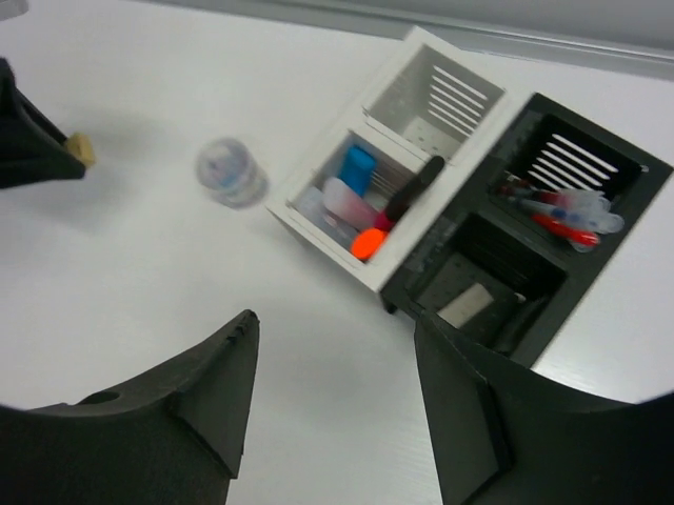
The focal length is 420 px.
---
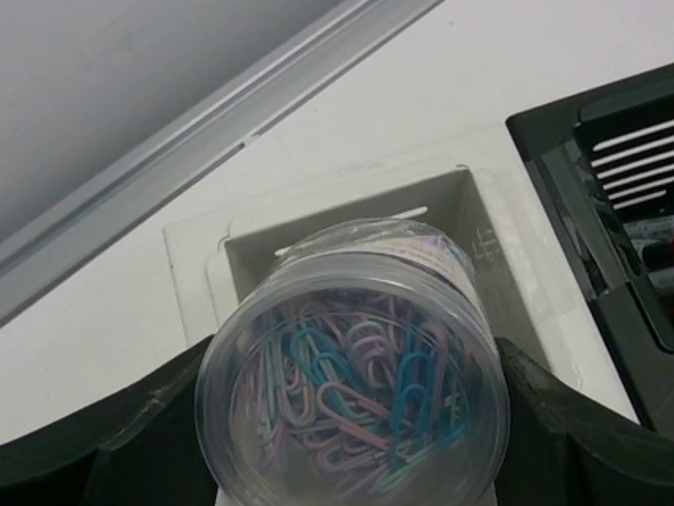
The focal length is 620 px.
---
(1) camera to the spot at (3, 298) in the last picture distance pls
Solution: Approximately 34.2 centimetres
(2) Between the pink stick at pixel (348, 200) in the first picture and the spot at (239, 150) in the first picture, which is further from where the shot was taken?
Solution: The spot at (239, 150) in the first picture
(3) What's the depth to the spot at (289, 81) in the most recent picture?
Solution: Approximately 37.6 centimetres
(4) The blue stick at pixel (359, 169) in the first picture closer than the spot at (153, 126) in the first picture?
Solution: Yes
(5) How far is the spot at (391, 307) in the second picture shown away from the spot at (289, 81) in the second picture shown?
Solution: Approximately 28.1 centimetres
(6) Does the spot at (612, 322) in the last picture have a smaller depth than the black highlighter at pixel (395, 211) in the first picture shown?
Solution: Yes
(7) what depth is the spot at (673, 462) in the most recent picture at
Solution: Approximately 7.0 centimetres
